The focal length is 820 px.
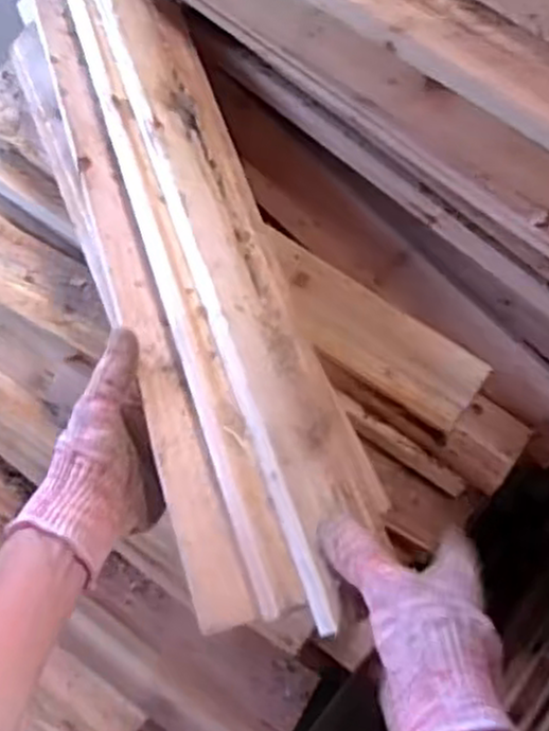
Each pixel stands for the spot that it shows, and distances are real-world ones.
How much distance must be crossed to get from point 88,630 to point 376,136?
1.698 ft

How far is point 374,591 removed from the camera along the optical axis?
1.476 feet

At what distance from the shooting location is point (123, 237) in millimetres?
561

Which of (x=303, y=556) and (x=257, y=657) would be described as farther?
(x=257, y=657)

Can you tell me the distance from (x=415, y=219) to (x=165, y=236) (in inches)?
8.50

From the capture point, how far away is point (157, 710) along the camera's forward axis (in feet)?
2.565

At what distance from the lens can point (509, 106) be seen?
1.635ft

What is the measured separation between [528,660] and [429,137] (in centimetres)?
44.5

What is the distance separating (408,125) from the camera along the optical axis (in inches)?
22.24

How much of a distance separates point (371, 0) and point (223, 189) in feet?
0.510

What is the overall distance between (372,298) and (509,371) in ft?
0.387

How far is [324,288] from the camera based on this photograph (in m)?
0.640

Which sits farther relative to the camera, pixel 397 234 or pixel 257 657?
pixel 257 657

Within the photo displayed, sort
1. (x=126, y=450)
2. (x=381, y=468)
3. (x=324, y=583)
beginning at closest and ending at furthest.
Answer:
(x=324, y=583) < (x=126, y=450) < (x=381, y=468)

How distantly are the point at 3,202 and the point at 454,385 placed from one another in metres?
0.425

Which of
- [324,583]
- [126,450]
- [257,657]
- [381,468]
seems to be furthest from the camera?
[257,657]

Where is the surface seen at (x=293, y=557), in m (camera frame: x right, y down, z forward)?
(0.010, 0.111, 0.490)

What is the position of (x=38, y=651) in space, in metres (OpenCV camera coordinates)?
(-0.130, 0.156, 0.457)

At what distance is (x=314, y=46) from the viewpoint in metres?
0.562

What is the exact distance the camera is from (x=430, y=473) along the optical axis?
0.629 m

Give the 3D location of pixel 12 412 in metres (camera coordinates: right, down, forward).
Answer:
(-0.235, 0.041, 0.728)

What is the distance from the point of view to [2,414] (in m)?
0.732

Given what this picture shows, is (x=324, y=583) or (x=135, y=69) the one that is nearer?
(x=324, y=583)
